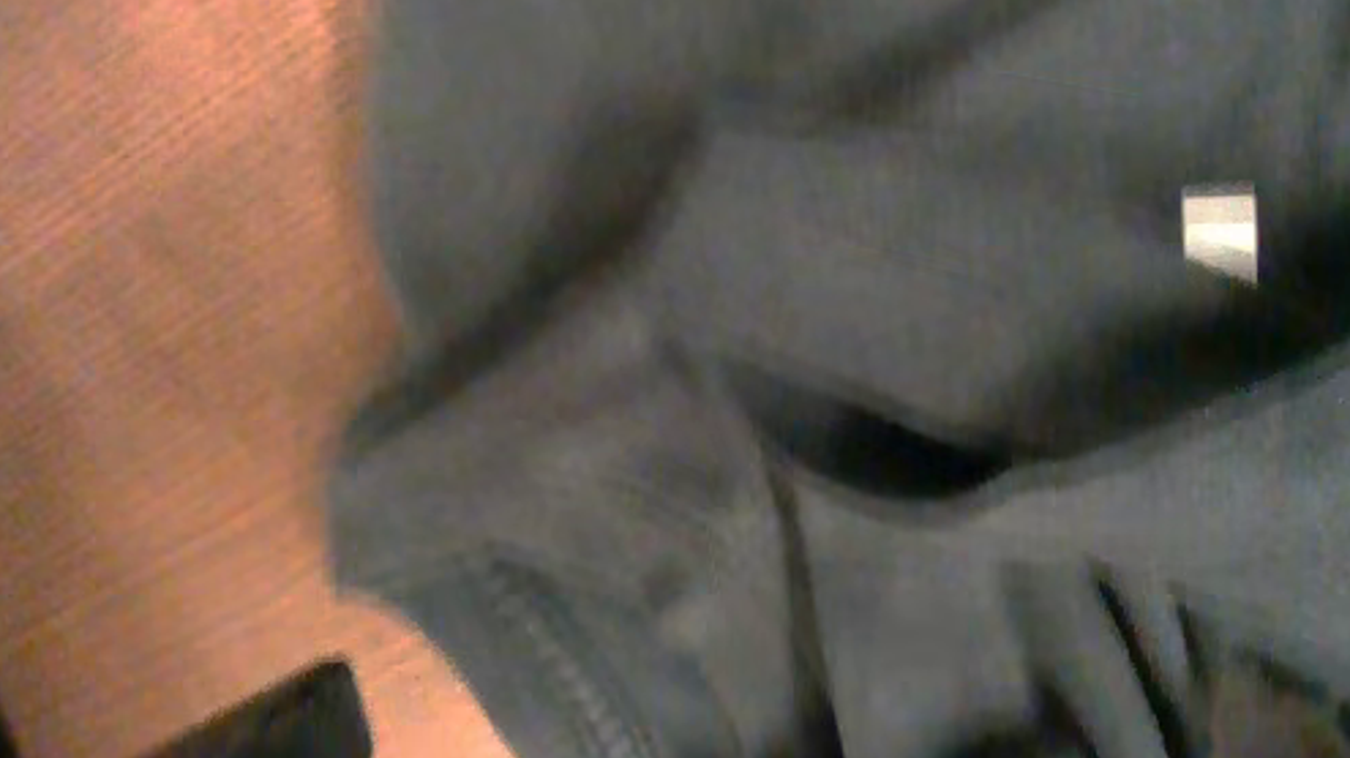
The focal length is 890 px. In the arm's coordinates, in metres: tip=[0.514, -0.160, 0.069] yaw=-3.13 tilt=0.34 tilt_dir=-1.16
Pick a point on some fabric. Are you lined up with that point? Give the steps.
Fabric: pixel (838, 402)
Where the gripper would land: (845, 514)
Gap right in the image ≈ -0.002 m
Gap up in the image ≈ 0.021 m
Image right, in the arm's axes = (cos(yaw), sin(yaw)) = (cos(-3.13), sin(-3.13)) = (-1.000, -0.012)
Image up, in the arm's axes = (-sin(yaw), cos(yaw)) = (0.012, -1.000)
Move = gap right · image right + gap up · image up = -0.002 · (-1.000, -0.012) + 0.021 · (0.012, -1.000) = (0.002, -0.021) m
New position = tip + move = (0.514, -0.160) + (0.002, -0.021) = (0.516, -0.181) m
Length of the move = √(0.002² + (-0.021)²) = 0.021 m
Lined up (within 0.02 m)? 0.021 ≥ 0.02, so no
